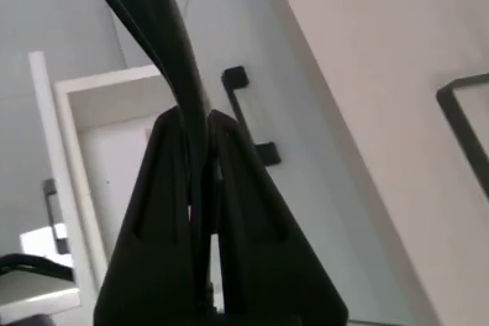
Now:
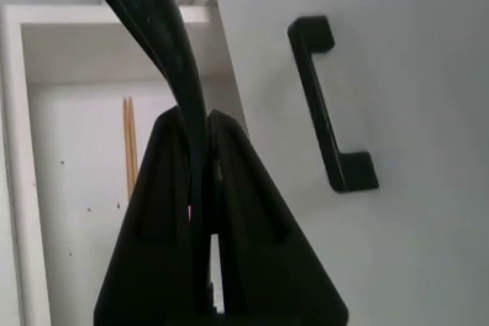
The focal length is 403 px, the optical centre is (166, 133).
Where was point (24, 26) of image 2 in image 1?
[69, 94]
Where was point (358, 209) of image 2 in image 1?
[277, 177]
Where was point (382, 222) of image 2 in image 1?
[287, 182]
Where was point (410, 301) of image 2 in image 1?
[306, 225]
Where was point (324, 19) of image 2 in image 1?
[241, 67]
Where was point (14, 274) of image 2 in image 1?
[84, 247]
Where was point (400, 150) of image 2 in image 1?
[284, 139]
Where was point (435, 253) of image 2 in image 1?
[307, 193]
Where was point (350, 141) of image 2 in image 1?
[265, 138]
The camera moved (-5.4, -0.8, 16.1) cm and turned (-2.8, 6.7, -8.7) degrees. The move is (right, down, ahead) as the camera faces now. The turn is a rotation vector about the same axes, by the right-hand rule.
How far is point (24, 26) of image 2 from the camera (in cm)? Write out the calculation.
In image 1: (69, 94)
Lens distortion: small
Corrected for the turn = (69, 94) rotated by (2.8, -6.7, 8.7) degrees = (26, 54)
Parallax in y = 54 - 26 = 28 px
Pixels from centre = 54 - 133 = -79 px
Depth = (focal length × move down - pixels from centre × move ahead) / parallax = (403 × (-0.8) - (-79) × 16.1) / 28 = (-322.4 - (-1271.9)) / 28 = 949.5 / 28 = 33.9 cm
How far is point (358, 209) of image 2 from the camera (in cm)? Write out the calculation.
In image 1: (277, 177)
Lens distortion: small
Corrected for the turn = (277, 177) rotated by (2.8, -6.7, 8.7) degrees = (221, 169)
Parallax in x = 221 - 358 = -137 px
Pixels from centre = 221 - 166 = 55 px
Depth = (focal length × move right - pixels from centre × move ahead) / parallax = (403 × (-5.4) - 55 × 16.1) / (-137) = (-2176.2 - 885.5) / (-137) = -3061.7 / (-137) = 22.3 cm
